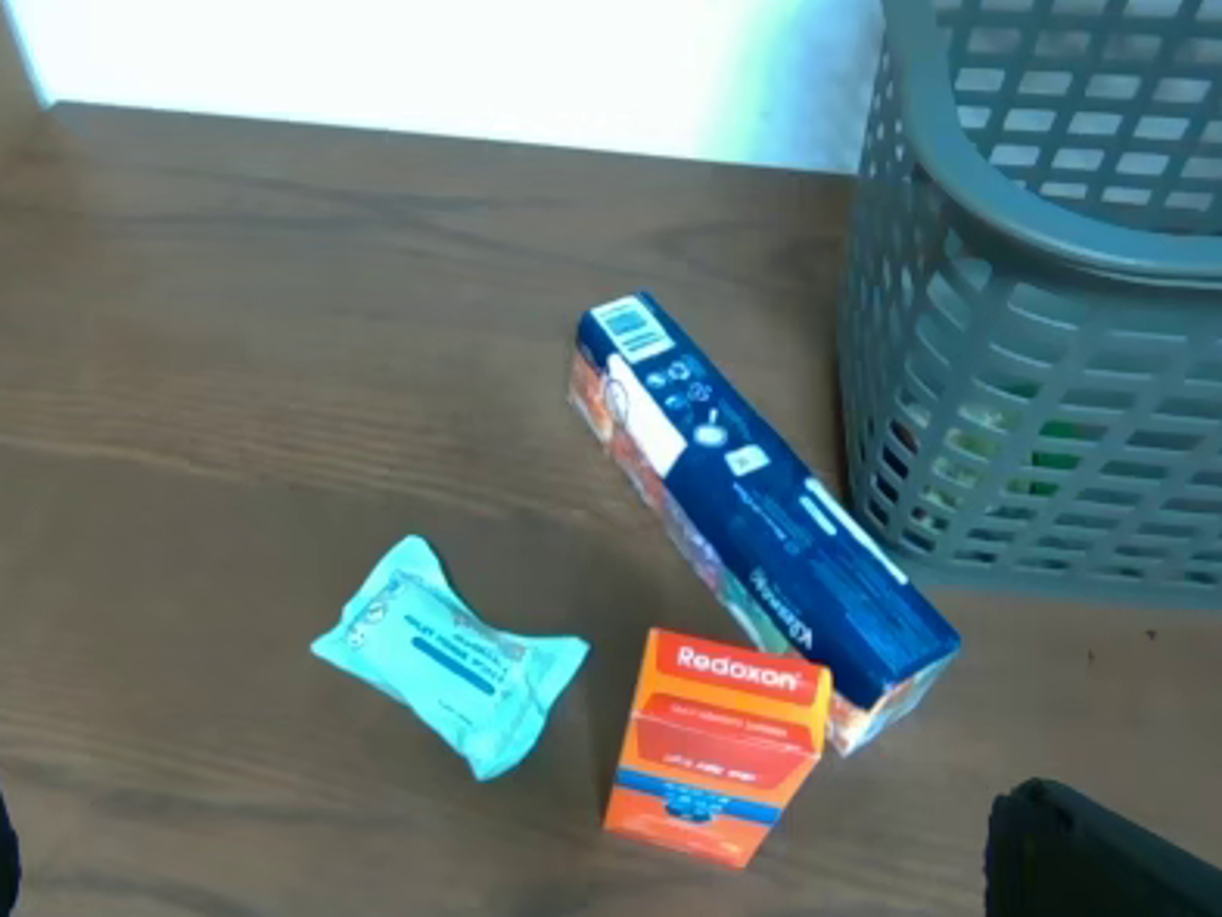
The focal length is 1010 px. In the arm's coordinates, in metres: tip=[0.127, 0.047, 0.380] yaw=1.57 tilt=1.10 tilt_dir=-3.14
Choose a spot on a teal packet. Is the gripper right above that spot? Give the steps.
Teal packet: at (477, 676)
Going straight down, the gripper lands: below the picture
Offset right in the picture ≈ -0.011 m
Offset up in the picture ≈ 0.182 m
Picture right, in the arm's axes = (cos(yaw), sin(yaw)) = (cos(1.57), sin(1.57)) = (0.001, 1.000)
Picture up, in the arm's axes = (-sin(yaw), cos(yaw)) = (-1.000, 0.001)
Move = offset right · picture right + offset up · picture up = -0.011 · (0.001, 1.000) + 0.182 · (-1.000, 0.001) = (-0.182, -0.011) m
Target = tip + move = (0.127, 0.047) + (-0.182, -0.011) = (-0.055, 0.036) m
Length of the move = √((-0.182)² + (-0.011)²) = 0.182 m
Lined up (within 0.02 m)? 0.182 ≥ 0.02, so no
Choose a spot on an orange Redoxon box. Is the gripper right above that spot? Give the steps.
Orange Redoxon box: at (726, 732)
Going straight down, the gripper lands: below the picture
Offset right in the picture ≈ 0.082 m
Offset up in the picture ≈ 0.113 m
Picture right, in the arm's axes = (cos(yaw), sin(yaw)) = (cos(1.57), sin(1.57)) = (0.001, 1.000)
Picture up, in the arm's axes = (-sin(yaw), cos(yaw)) = (-1.000, 0.001)
Move = offset right · picture right + offset up · picture up = 0.082 · (0.001, 1.000) + 0.113 · (-1.000, 0.001) = (-0.113, 0.082) m
Target = tip + move = (0.127, 0.047) + (-0.113, 0.082) = (0.014, 0.129) m
Length of the move = √((-0.113)² + 0.082²) = 0.140 m
Lined up (within 0.02 m)? 0.140 ≥ 0.02, so no
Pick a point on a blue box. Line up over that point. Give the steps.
Blue box: at (822, 601)
Going straight down, the gripper lands: below the picture
Offset right in the picture ≈ 0.150 m
Offset up in the picture ≈ 0.203 m
Picture right, in the arm's axes = (cos(yaw), sin(yaw)) = (cos(1.57), sin(1.57)) = (0.001, 1.000)
Picture up, in the arm's axes = (-sin(yaw), cos(yaw)) = (-1.000, 0.001)
Move = offset right · picture right + offset up · picture up = 0.150 · (0.001, 1.000) + 0.203 · (-1.000, 0.001) = (-0.203, 0.150) m
Target = tip + move = (0.127, 0.047) + (-0.203, 0.150) = (-0.076, 0.197) m
Length of the move = √((-0.203)² + 0.150²) = 0.252 m
Lined up before the move (within 0.02 m)? 0.252 ≥ 0.02, so no
